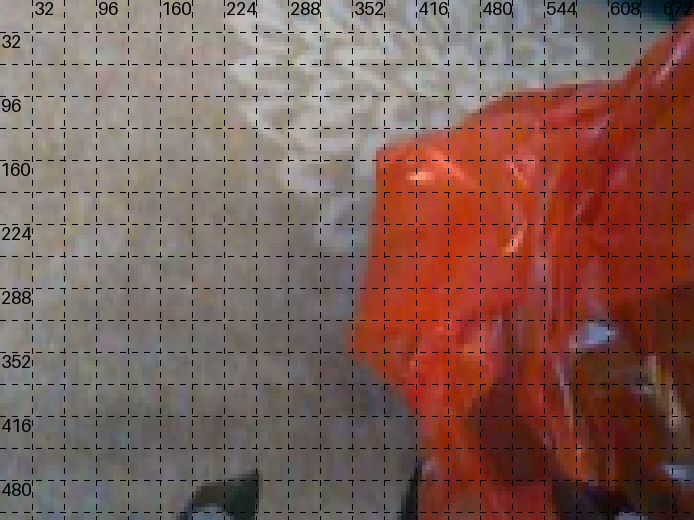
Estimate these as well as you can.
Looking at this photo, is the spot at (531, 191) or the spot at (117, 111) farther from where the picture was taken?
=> The spot at (117, 111)
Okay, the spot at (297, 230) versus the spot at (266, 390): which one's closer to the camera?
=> The spot at (266, 390)
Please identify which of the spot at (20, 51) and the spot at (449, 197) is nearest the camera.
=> The spot at (449, 197)
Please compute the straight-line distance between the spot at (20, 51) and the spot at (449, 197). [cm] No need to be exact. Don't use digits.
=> Thirty-six centimetres
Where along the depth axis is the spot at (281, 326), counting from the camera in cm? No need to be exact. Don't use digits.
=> Forty-two centimetres
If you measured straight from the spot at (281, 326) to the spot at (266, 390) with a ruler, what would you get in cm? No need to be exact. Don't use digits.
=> Four centimetres
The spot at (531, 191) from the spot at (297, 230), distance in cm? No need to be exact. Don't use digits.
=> Twenty-five centimetres
